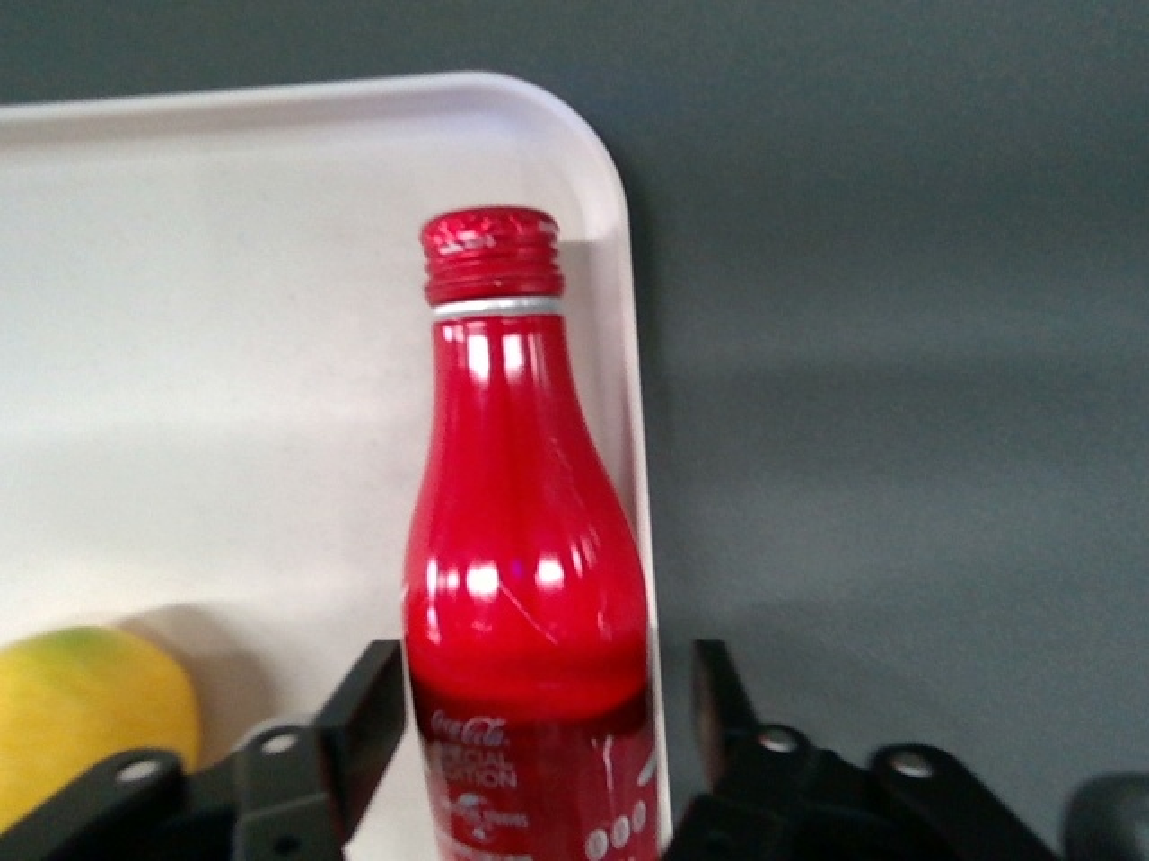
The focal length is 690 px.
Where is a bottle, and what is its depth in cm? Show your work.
Location: (525, 591)
Edges: (407, 543), (628, 530)
Span in pixels = sqrt((628 - 407)^2 + (543 - 530)^2) = 221 px
Physical span: about 4.4 cm
Distance = focal length * physical span / span in pixels = 690 * 4.4 / 221 = 13.7 cm
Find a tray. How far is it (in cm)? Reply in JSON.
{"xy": [218, 318], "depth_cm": 16.9}
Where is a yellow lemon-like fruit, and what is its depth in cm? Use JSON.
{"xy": [90, 695], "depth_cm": 14.2}
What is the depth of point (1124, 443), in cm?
17.7
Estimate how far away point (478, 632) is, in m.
0.126
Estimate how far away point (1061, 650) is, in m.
0.182
